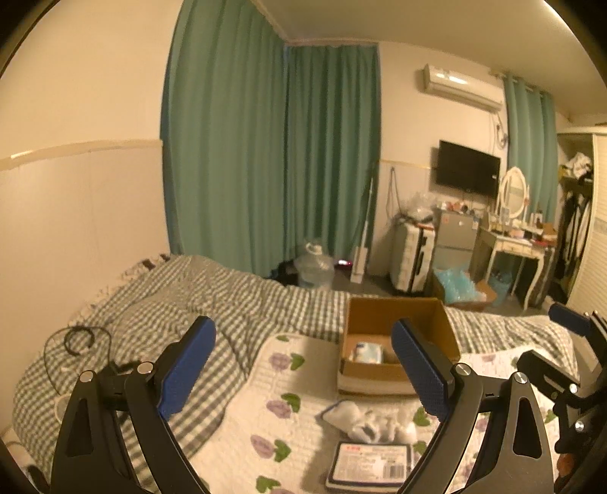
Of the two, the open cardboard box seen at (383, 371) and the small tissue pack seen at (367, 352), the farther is the small tissue pack.
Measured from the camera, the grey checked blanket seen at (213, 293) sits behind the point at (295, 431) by 13.3 inches.
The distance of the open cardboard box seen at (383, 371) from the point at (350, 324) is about 7.8 inches.
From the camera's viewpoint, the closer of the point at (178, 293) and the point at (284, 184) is the point at (178, 293).
